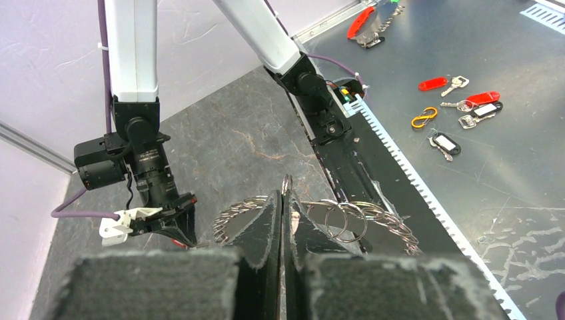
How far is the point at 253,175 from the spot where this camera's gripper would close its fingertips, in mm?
443

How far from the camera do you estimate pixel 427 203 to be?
42.1 centimetres

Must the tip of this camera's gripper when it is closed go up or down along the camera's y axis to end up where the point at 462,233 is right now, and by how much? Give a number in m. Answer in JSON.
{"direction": "down", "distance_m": 0.079}

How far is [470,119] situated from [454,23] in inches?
10.43

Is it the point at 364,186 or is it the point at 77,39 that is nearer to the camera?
the point at 364,186

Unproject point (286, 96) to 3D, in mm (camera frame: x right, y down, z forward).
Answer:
(0, -153, 684)

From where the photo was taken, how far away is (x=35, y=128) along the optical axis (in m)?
0.80

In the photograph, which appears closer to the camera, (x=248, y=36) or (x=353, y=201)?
(x=248, y=36)

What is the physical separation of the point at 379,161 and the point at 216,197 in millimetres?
328

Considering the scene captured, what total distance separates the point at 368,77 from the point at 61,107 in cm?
80.3

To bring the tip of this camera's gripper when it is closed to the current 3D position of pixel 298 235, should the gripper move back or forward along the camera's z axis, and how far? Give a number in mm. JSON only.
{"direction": "back", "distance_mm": 61}

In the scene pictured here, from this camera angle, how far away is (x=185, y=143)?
738mm

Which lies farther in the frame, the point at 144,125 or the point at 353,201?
the point at 353,201

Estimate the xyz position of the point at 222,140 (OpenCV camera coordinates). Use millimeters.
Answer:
(-154, -49, 685)

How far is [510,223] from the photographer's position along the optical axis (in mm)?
366

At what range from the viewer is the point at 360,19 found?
72.0 centimetres

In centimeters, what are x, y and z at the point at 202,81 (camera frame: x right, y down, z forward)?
(-24.3, -23.1, 82.9)

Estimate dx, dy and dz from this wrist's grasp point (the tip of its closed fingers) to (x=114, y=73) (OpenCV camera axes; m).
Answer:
(-0.219, -0.131, 0.216)

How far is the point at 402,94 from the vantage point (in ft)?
1.80

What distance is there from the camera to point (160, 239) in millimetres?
589

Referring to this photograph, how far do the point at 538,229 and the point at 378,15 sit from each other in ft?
1.91

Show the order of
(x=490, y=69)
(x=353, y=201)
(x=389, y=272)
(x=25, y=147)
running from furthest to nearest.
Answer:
1. (x=25, y=147)
2. (x=490, y=69)
3. (x=353, y=201)
4. (x=389, y=272)

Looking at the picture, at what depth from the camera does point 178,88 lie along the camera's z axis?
825 mm

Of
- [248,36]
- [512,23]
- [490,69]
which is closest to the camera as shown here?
[248,36]

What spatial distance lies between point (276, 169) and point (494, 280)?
377 mm

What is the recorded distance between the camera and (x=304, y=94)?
52.9cm

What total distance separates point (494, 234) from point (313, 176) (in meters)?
0.28
